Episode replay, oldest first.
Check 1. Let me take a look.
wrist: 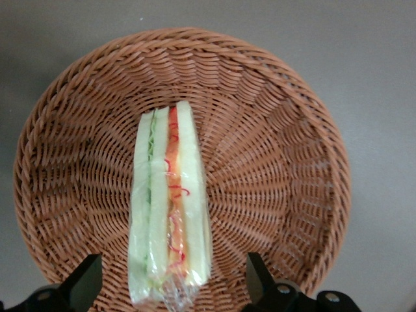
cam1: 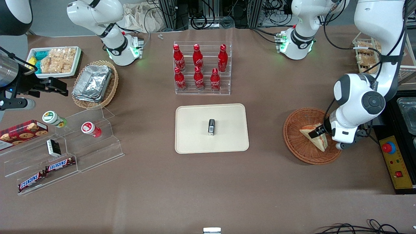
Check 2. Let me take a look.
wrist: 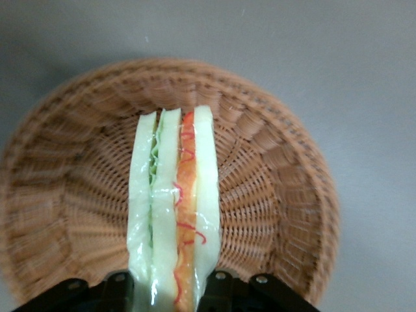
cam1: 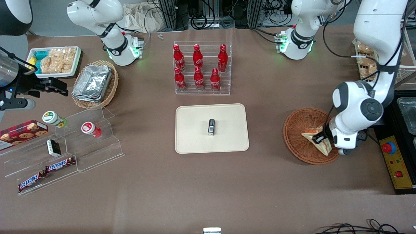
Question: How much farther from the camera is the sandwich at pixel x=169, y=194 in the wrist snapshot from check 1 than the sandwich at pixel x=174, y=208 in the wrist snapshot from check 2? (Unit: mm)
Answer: 46 millimeters

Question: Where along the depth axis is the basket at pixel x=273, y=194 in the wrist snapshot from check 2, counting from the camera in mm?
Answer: 251 millimeters

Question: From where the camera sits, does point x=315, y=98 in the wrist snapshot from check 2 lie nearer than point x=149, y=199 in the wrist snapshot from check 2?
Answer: no

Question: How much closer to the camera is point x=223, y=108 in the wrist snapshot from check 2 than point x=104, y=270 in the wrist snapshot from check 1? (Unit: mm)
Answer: 53 millimeters

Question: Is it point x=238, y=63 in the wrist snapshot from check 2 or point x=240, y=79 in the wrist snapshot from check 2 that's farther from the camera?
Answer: point x=238, y=63 in the wrist snapshot from check 2

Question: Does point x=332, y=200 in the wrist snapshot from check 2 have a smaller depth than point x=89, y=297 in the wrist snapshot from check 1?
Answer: no

